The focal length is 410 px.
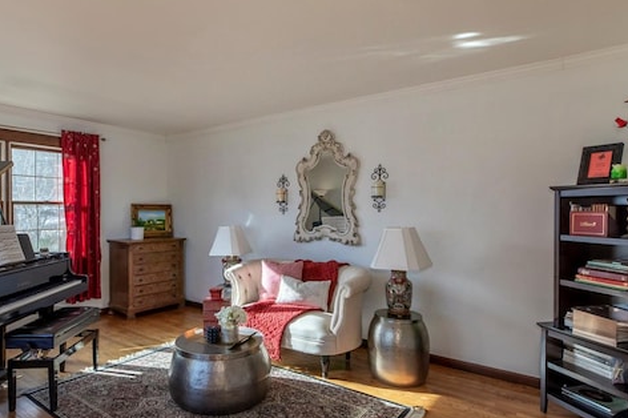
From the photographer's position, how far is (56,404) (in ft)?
8.31

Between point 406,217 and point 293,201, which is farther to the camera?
point 293,201

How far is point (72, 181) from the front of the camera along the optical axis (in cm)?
465

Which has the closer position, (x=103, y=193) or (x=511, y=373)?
(x=511, y=373)

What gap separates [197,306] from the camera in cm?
555

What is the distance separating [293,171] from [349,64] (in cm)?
165

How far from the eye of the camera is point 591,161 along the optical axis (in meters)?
2.91

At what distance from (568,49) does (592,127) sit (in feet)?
1.89

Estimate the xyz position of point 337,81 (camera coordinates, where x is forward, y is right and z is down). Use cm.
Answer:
(362, 19, -111)

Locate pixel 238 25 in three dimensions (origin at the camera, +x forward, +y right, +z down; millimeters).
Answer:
(2444, -462, -1103)

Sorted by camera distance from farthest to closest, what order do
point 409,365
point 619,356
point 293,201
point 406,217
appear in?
point 293,201 → point 406,217 → point 409,365 → point 619,356

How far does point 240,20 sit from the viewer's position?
2.38 meters

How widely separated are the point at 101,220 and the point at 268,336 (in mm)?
3049

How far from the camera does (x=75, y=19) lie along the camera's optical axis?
224cm

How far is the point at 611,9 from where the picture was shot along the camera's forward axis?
2501 millimetres

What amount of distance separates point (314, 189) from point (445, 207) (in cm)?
137

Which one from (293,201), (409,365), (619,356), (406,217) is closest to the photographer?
(619,356)

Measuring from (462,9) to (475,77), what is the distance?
49.4 inches

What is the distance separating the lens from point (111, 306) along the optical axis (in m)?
5.09

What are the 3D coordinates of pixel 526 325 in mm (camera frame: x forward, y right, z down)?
(3373, 1638, 914)

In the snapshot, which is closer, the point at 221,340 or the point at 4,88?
the point at 221,340

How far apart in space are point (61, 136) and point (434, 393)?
186 inches

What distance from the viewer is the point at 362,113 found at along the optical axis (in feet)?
13.7
